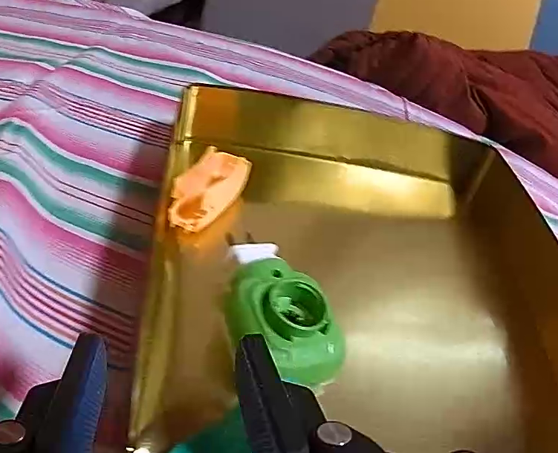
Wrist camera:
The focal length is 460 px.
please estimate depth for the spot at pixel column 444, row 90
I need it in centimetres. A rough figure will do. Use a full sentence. The camera is separated from the spot at pixel column 444, row 90 by 52 cm.
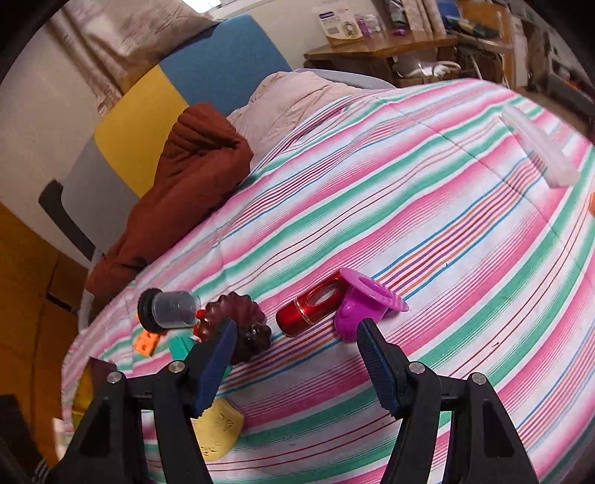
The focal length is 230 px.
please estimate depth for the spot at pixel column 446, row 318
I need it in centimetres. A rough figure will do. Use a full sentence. The camera is separated from the spot at pixel column 446, row 318 by 14 cm.
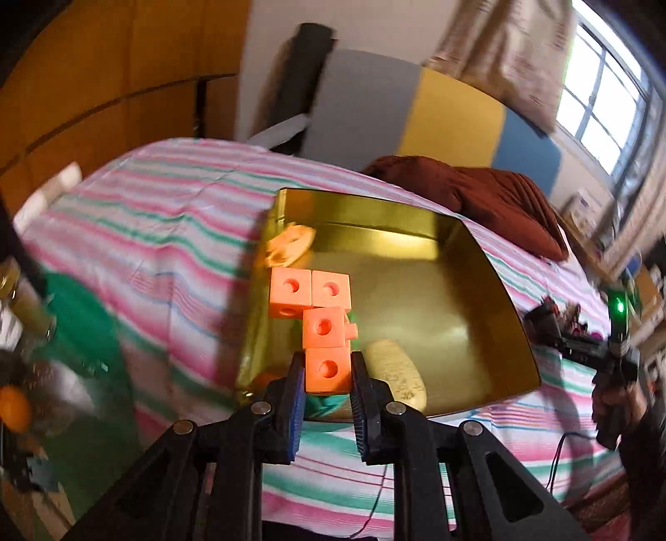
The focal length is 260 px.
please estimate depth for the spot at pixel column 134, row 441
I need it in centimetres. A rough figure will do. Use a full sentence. The camera is separated from the spot at pixel column 134, row 441 by 14 cm.
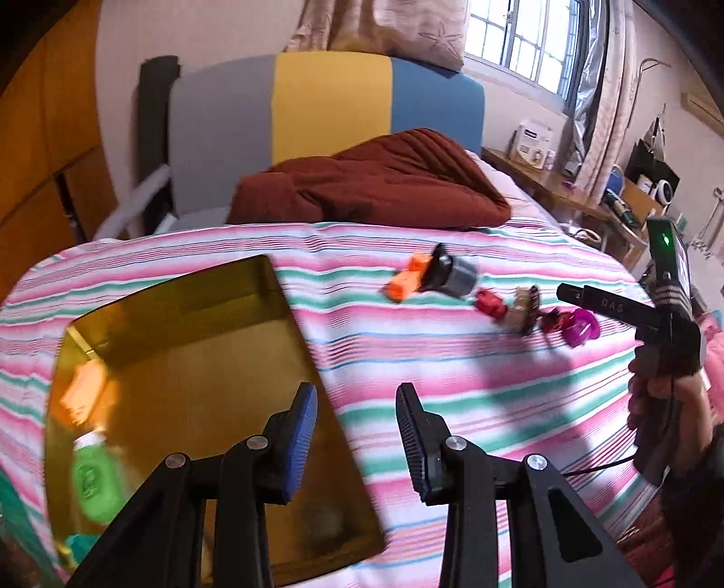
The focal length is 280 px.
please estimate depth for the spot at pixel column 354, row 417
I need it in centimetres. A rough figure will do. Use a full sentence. The camera is separated from the spot at pixel column 354, row 417 by 22 cm.
